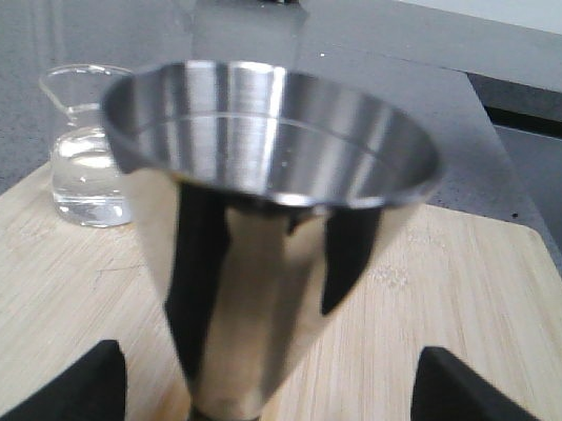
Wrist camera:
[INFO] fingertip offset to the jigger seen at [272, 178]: Left by 0.0 cm / up by 4.8 cm / back by 0.5 cm.
